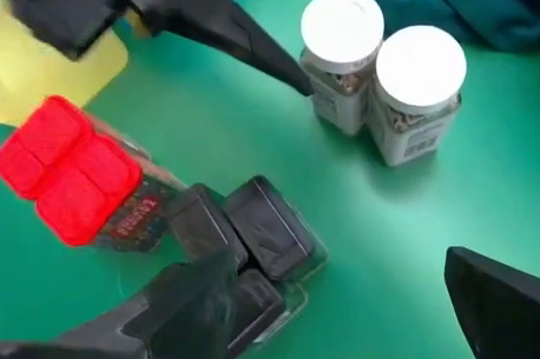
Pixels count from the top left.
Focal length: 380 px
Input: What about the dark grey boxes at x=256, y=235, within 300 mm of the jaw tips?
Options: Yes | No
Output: Yes
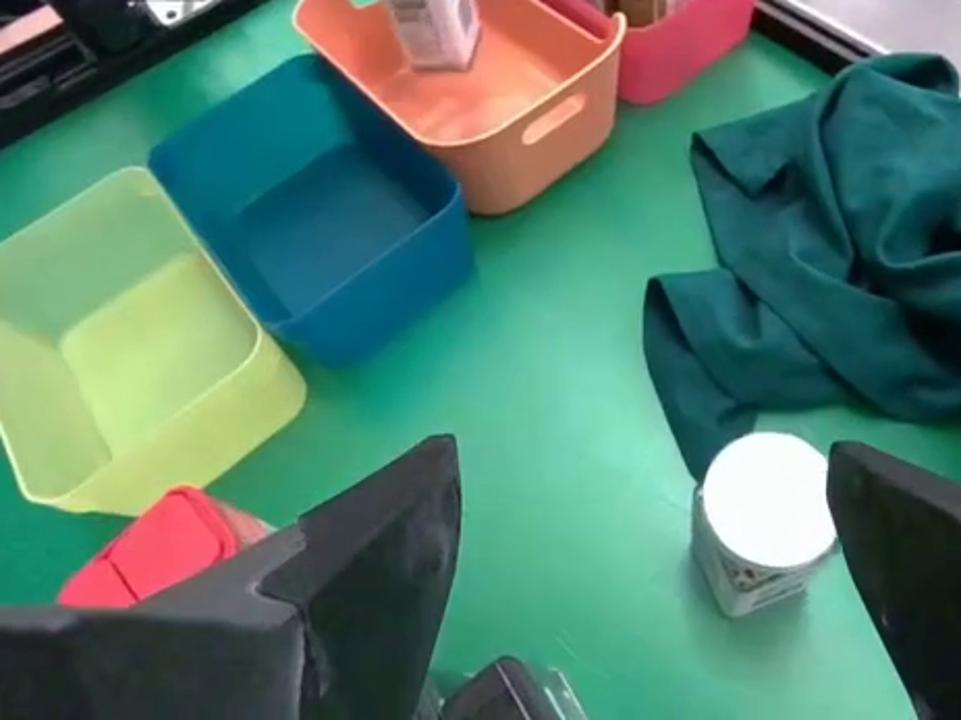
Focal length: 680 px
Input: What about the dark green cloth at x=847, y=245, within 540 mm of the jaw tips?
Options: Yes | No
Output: Yes
